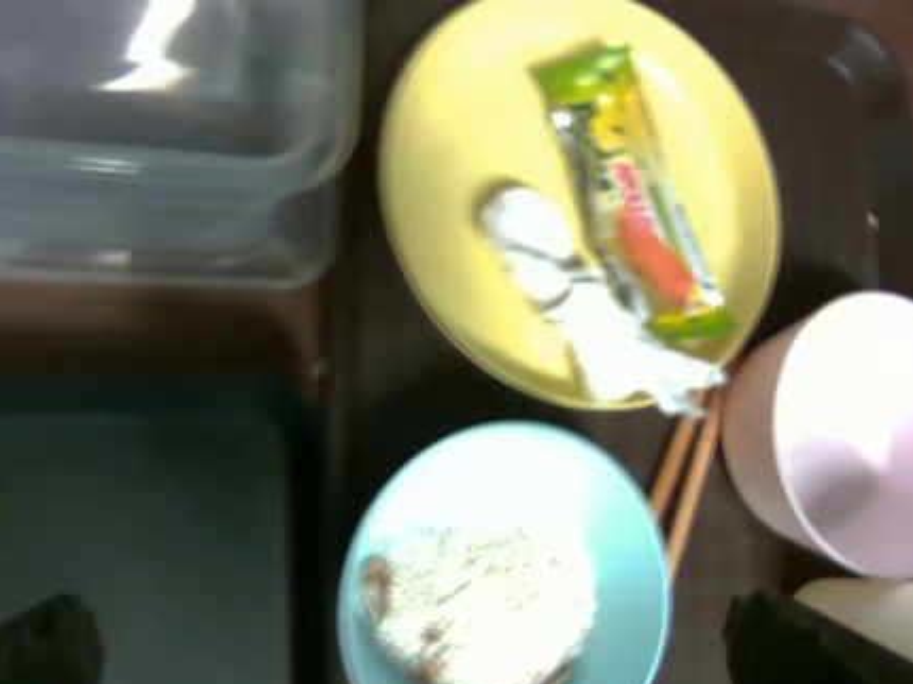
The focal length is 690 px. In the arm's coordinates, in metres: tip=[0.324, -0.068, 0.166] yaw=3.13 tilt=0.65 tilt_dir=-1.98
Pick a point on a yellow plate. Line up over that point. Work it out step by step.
Yellow plate: pixel (468, 139)
Spot straight below the gripper: (274, 533)
Gap right in the picture ≈ 0.073 m
Gap up in the picture ≈ 0.165 m
Picture right, in the arm's axes = (cos(yaw), sin(yaw)) = (cos(3.13), sin(3.13)) = (-1.000, 0.012)
Picture up, in the arm's axes = (-sin(yaw), cos(yaw)) = (-0.012, -1.000)
Move = gap right × picture right + gap up × picture up = 0.073 × (-1.000, 0.012) + 0.165 × (-0.012, -1.000) = (-0.075, -0.164) m
Target = tip + move = (0.324, -0.068) + (-0.075, -0.164) = (0.249, -0.232) m
Length of the move = √((-0.075)² + (-0.164)²) = 0.180 m
Already lined up (within 0.02 m)? 0.180 ≥ 0.02, so no
